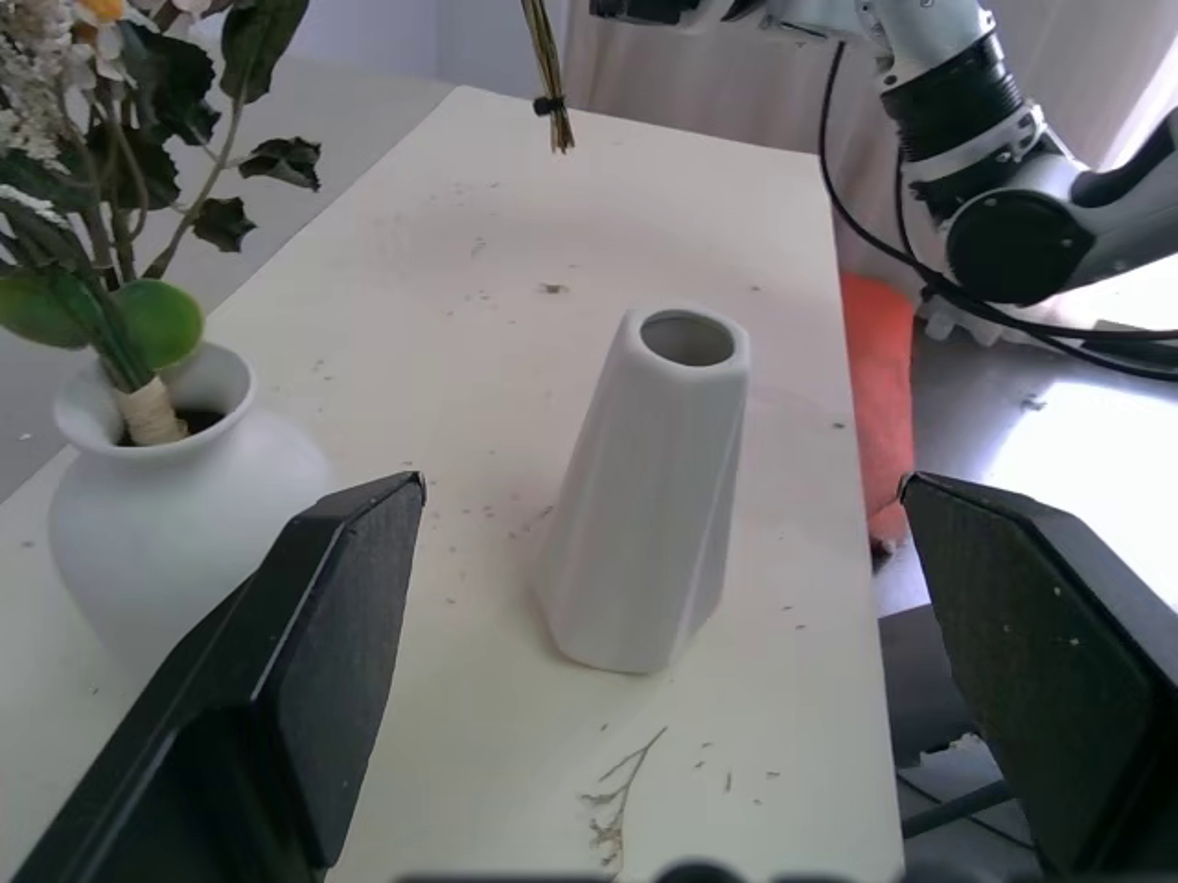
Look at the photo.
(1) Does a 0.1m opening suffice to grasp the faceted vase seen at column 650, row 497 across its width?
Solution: yes
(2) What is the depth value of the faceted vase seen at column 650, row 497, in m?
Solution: roughly 0.230m
